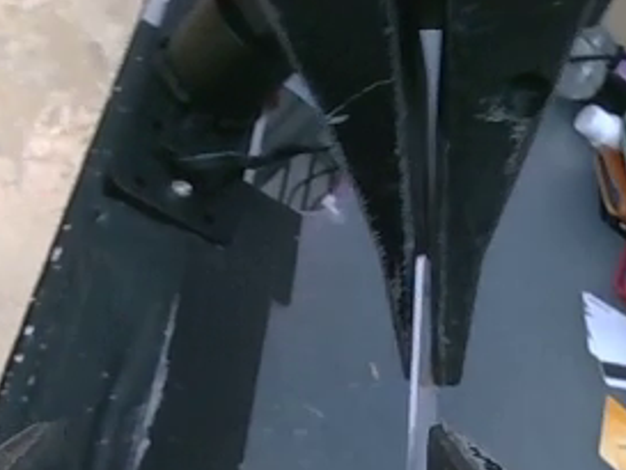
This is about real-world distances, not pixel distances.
A straight line from the spot at pixel (530, 79) to the spot at pixel (326, 445) would be 0.318 m long.
Comparing how far the spot at pixel (590, 420) and the spot at pixel (19, 287) are from the camera, the farther is the spot at pixel (590, 420).
Between the spot at pixel (326, 445) and the spot at pixel (530, 79), the one more in the foreground is the spot at pixel (530, 79).
Seen from the camera, the spot at pixel (287, 335) lies at a depth of 0.454 m.
As far as I can tell, the spot at pixel (35, 138) is 0.429 m from the camera.
The picture puts the spot at pixel (44, 248) at a depth of 0.400 m.
The distance of the spot at pixel (590, 420) from the spot at pixel (35, 138) is about 0.384 m.
